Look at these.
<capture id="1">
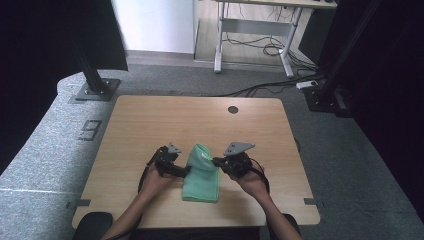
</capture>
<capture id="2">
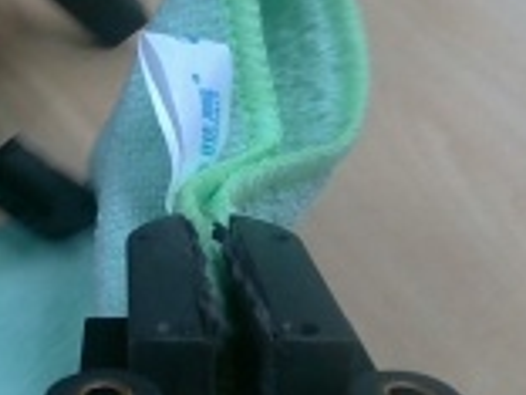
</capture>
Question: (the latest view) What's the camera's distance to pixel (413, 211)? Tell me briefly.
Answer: It's roughly 25.9 centimetres from the lens.

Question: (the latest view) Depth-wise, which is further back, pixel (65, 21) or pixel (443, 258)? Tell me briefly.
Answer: Pixel (65, 21) is the more distant one.

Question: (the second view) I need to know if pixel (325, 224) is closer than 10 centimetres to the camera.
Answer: No

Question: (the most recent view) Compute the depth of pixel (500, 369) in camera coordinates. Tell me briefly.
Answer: Estimated at 22.5 centimetres.

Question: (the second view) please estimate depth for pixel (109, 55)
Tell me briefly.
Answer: The depth is 29.0 centimetres.

